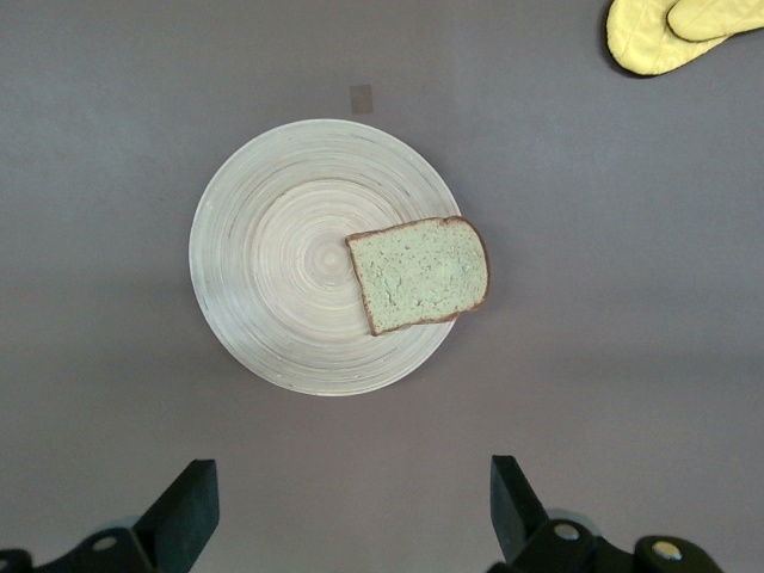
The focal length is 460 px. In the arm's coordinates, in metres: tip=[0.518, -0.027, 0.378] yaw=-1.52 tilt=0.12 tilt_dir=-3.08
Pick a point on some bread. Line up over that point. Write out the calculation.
Bread: pixel (421, 275)
Going straight down, the gripper lands at: (375, 282)
Gap right in the image: about 0.050 m
Gap up in the image: about 0.009 m
Image right, in the arm's axes = (cos(yaw), sin(yaw)) = (cos(-1.52), sin(-1.52)) = (0.051, -0.999)
Image up, in the arm's axes = (-sin(yaw), cos(yaw)) = (0.999, 0.051)
Move = gap right * image right + gap up * image up = 0.050 * (0.051, -0.999) + 0.009 * (0.999, 0.051) = (0.012, -0.049) m
Target = tip + move = (0.518, -0.027) + (0.012, -0.049) = (0.530, -0.076) m
Length of the move = sqrt(0.012^2 + (-0.049)^2) = 0.050 m
Already lined up (within 0.02 m)? 0.050 >= 0.02, so no
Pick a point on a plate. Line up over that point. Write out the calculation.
Plate: pixel (267, 267)
Going straight down, the gripper lands at: (375, 282)
Gap right in the image: about -0.123 m
Gap up in the image: about 0.014 m
Image right, in the arm's axes = (cos(yaw), sin(yaw)) = (cos(-1.52), sin(-1.52)) = (0.051, -0.999)
Image up, in the arm's axes = (-sin(yaw), cos(yaw)) = (0.999, 0.051)
Move = gap right * image right + gap up * image up = -0.123 * (0.051, -0.999) + 0.014 * (0.999, 0.051) = (0.008, 0.124) m
Target = tip + move = (0.518, -0.027) + (0.008, 0.124) = (0.526, 0.097) m
Length of the move = sqrt(0.008^2 + 0.124^2) = 0.124 m
Already lined up (within 0.02 m)? 0.124 >= 0.02, so no
